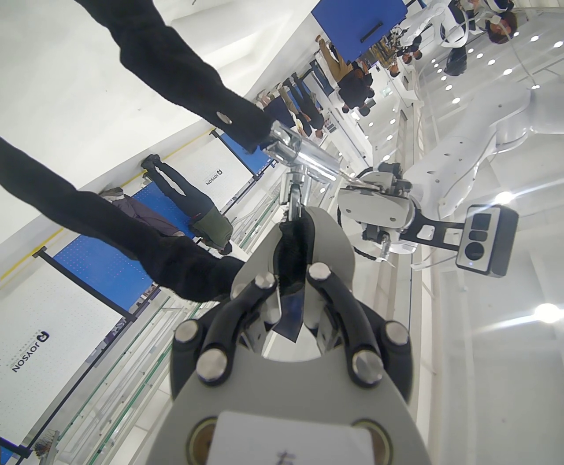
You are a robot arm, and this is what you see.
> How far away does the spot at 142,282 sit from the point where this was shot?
8.0 ft.
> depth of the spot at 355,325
0.2 ft.
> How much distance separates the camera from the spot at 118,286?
7.5 ft.
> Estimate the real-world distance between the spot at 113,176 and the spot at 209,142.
6.0 ft.
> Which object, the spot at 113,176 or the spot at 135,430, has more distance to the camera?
The spot at 135,430.
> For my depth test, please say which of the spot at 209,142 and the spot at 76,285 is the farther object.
The spot at 209,142.
